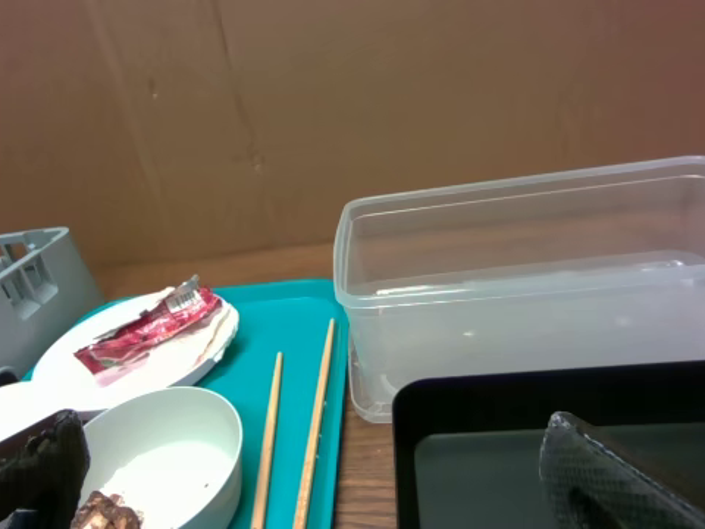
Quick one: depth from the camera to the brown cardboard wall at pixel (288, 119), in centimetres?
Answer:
56.1 centimetres.
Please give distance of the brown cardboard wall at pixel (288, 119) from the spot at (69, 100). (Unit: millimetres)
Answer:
271 millimetres.
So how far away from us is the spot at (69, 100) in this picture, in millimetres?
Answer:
551 millimetres.
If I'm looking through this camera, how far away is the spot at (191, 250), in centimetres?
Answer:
64.1 centimetres.
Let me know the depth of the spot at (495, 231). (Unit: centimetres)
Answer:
46.4 centimetres.
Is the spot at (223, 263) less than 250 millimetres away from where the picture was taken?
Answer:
No.
